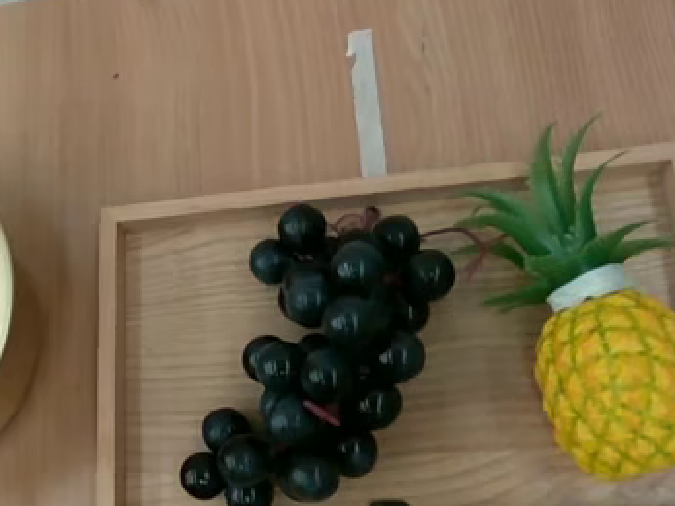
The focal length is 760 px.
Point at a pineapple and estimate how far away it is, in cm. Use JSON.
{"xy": [635, 403], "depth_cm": 25.5}
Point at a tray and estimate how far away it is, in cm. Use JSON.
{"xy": [471, 454], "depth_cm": 31.6}
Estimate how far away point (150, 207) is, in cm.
35.7
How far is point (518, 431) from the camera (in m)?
0.31
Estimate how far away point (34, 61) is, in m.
0.42
